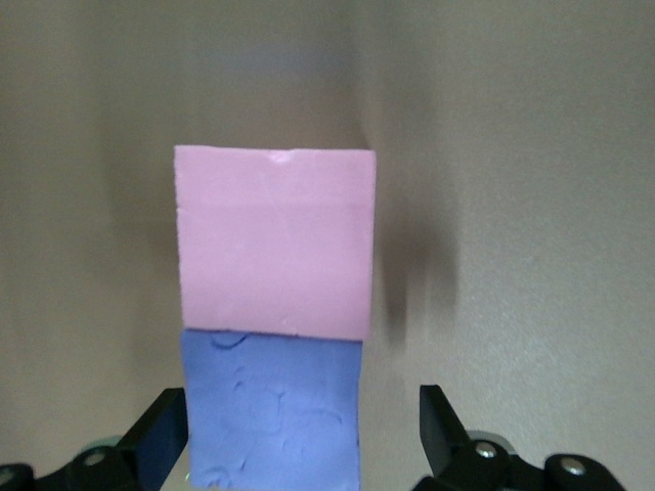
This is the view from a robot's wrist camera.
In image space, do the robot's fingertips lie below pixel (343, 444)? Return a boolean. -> False
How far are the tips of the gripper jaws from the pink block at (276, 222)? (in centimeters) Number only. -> 7.9
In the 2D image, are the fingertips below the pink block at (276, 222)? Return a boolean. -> True
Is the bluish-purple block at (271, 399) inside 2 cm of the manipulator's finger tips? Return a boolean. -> False
